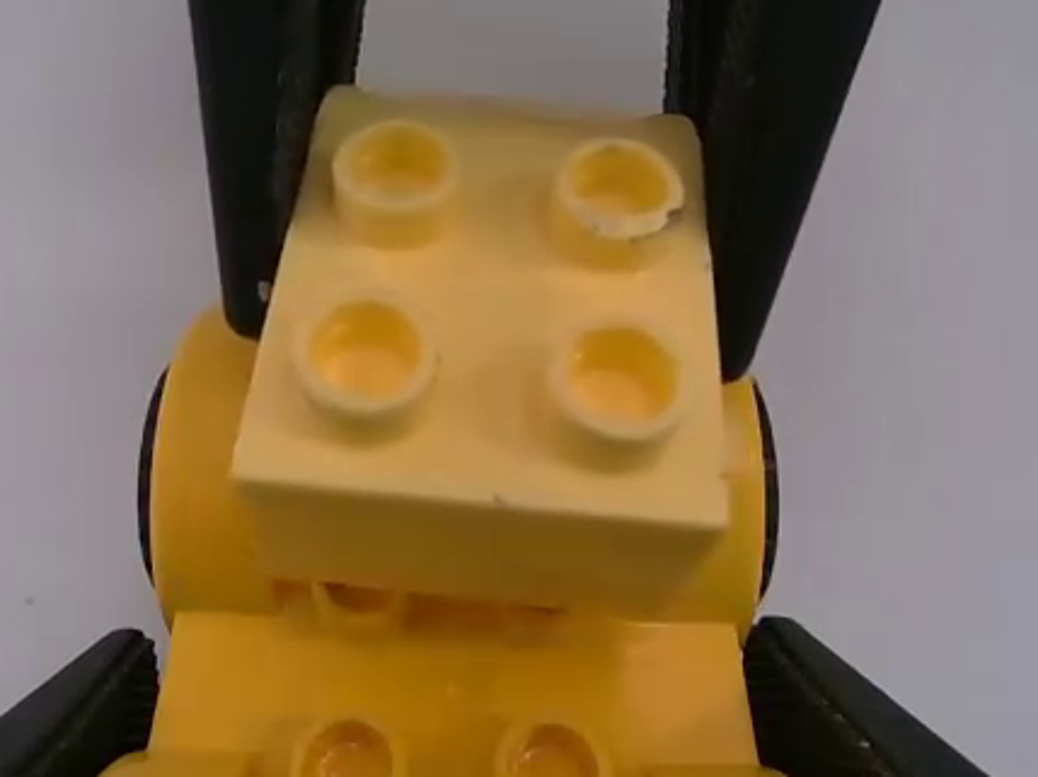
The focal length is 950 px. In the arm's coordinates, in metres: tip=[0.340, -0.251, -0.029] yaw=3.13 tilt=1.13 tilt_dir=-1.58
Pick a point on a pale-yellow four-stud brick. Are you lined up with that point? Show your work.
Pale-yellow four-stud brick: pixel (485, 281)
Spot straight below the gripper: (449, 678)
Gap right in the picture ≈ 0.004 m
Gap up in the picture ≈ 0.016 m
Picture right, in the arm's axes = (cos(yaw), sin(yaw)) = (cos(3.13), sin(3.13)) = (-1.000, 0.012)
Picture up, in the arm's axes = (-sin(yaw), cos(yaw)) = (-0.012, -1.000)
Move = gap right · picture right + gap up · picture up = 0.004 · (-1.000, 0.012) + 0.016 · (-0.012, -1.000) = (-0.004, -0.016) m
Goal = tip + move = (0.340, -0.251) + (-0.004, -0.016) = (0.336, -0.267) m
Length of the move = √((-0.004)² + (-0.016)²) = 0.016 m
Lined up (within 0.02 m)? 0.016 < 0.02, so yes
